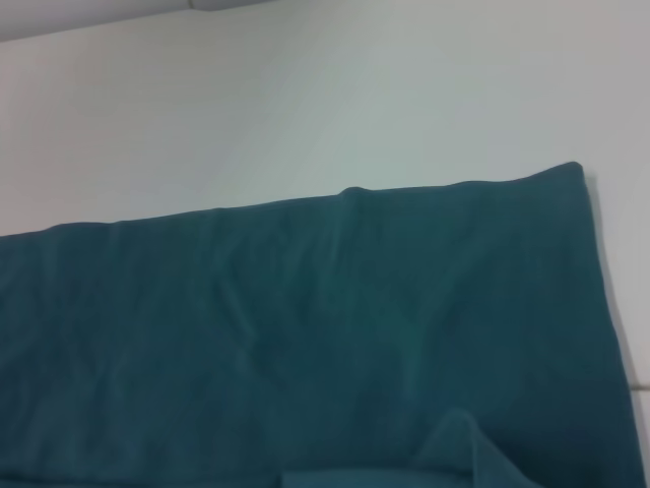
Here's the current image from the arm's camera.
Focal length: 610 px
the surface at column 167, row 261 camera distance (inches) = 17.8
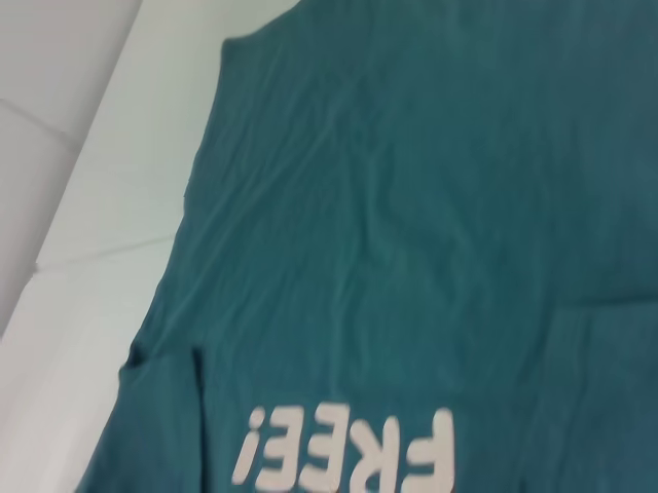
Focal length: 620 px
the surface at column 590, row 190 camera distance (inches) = 13.8
